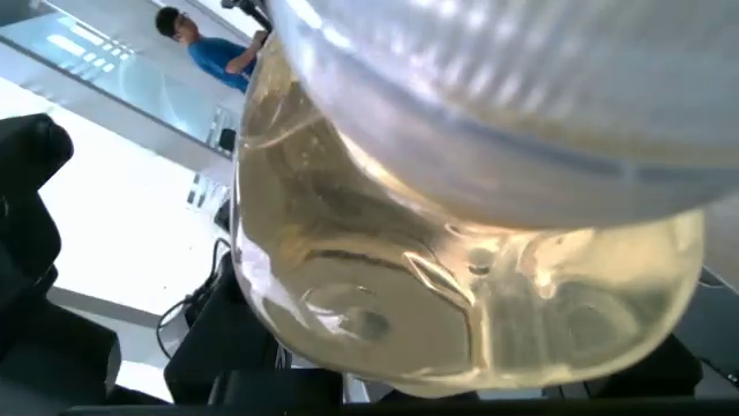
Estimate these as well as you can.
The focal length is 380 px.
Find the distance between the spot at (726, 319) and the camera.
[a] 88.2 cm
[b] 179.7 cm
[a] 88.2 cm

Work out how far the spot at (719, 354) is from the camera's viewpoint.
[a] 187.9 cm
[b] 86.5 cm
[b] 86.5 cm

